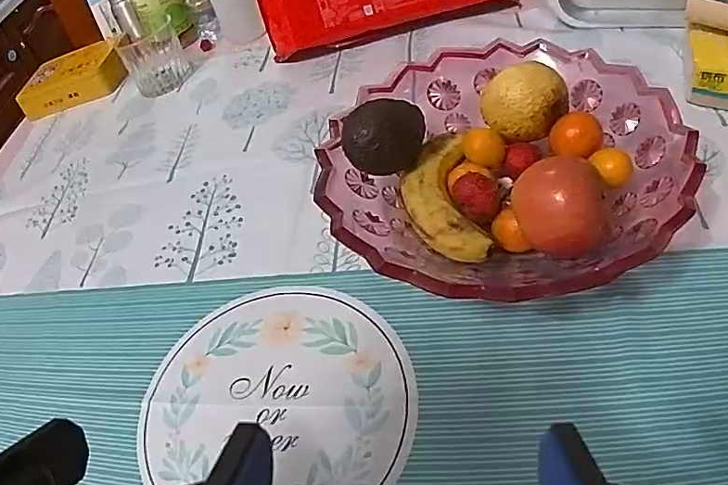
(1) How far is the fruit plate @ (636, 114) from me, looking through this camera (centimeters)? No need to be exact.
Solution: Around 41 cm
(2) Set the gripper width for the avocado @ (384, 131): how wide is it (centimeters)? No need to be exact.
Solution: Around 6 cm
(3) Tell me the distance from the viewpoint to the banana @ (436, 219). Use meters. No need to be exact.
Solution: Around 0.38 m
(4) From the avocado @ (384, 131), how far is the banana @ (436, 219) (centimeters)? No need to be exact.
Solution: Around 7 cm
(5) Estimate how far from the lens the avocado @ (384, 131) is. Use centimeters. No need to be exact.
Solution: Around 39 cm
